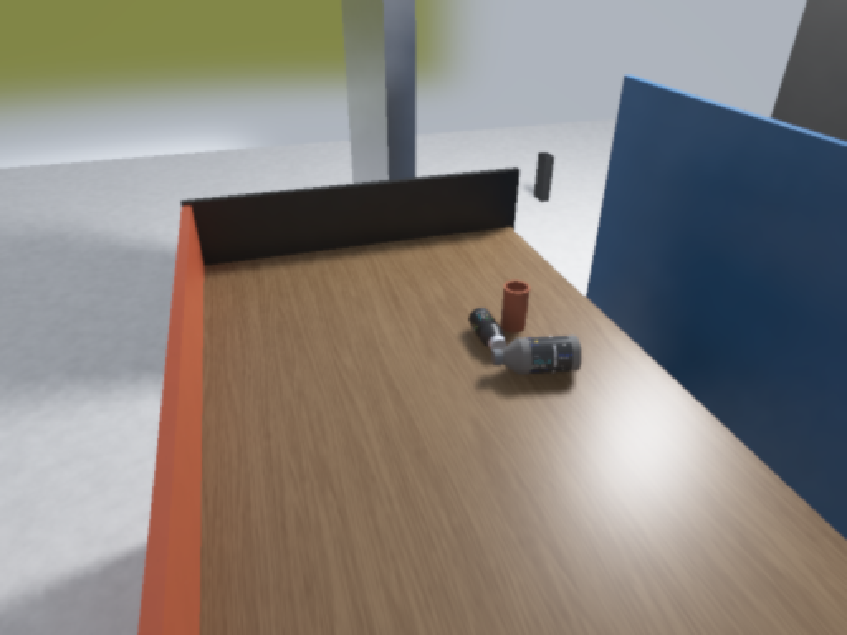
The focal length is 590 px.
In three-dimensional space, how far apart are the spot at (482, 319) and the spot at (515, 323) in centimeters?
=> 7 cm
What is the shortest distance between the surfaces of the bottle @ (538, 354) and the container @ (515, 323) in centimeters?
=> 9 cm
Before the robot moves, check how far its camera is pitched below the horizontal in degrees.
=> 32°
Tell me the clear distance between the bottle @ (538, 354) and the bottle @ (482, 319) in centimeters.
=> 2 cm
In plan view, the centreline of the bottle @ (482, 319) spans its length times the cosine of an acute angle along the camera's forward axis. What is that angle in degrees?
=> 16°
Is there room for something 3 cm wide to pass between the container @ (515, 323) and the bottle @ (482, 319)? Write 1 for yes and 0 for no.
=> 0
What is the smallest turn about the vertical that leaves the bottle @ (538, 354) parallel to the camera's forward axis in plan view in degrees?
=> 84°
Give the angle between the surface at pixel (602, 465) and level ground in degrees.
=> 0°
